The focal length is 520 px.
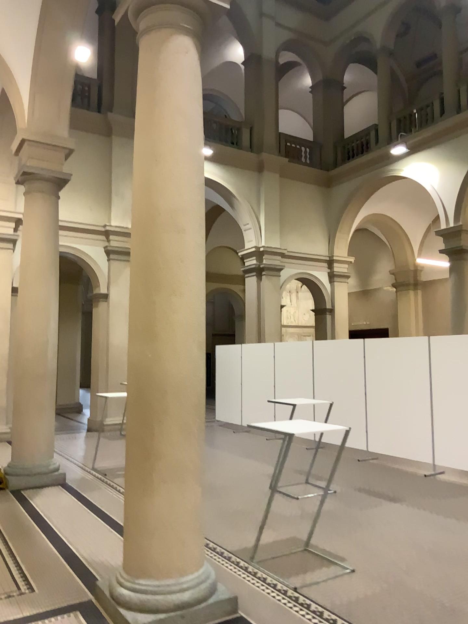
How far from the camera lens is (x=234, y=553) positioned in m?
4.30

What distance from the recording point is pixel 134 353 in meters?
3.45

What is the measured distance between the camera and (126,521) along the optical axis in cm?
336

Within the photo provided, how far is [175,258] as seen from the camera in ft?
11.2

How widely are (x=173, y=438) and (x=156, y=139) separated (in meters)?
2.01

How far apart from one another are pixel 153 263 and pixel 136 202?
467mm

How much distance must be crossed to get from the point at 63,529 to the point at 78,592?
53.9 inches

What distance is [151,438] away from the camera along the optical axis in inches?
131

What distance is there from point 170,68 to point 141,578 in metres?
3.38

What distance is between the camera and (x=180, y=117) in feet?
11.5

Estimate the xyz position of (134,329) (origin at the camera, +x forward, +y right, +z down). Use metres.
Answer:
(3.47, -0.66, 0.16)

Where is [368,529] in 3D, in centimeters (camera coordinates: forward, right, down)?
(482, 126, 208)

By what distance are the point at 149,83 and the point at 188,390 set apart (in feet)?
7.10

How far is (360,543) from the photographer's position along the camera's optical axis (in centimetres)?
448

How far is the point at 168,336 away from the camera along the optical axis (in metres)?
3.36

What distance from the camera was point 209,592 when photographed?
10.7ft

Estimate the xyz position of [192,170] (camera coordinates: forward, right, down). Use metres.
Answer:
(3.49, -0.27, -0.91)
